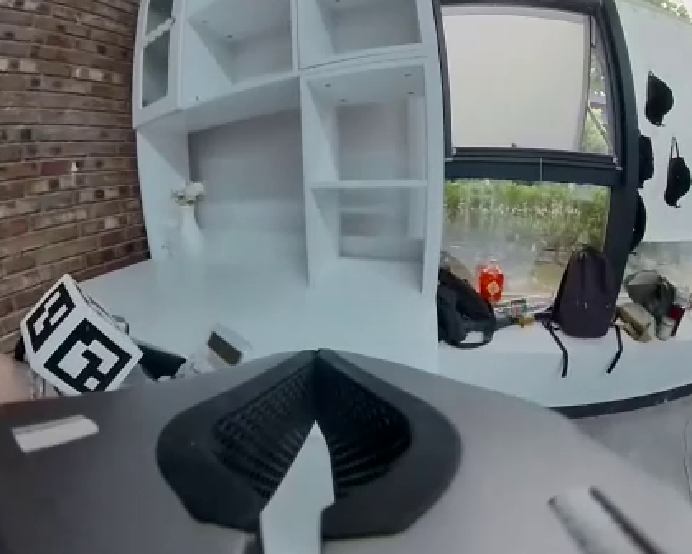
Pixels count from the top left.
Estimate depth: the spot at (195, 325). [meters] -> 0.44 meters
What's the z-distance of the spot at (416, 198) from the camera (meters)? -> 0.76 meters
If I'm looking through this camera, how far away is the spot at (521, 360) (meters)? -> 0.87 meters
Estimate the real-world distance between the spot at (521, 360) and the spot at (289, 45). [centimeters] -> 142 centimeters
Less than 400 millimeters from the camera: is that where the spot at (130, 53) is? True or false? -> false
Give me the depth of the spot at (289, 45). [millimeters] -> 597 millimeters
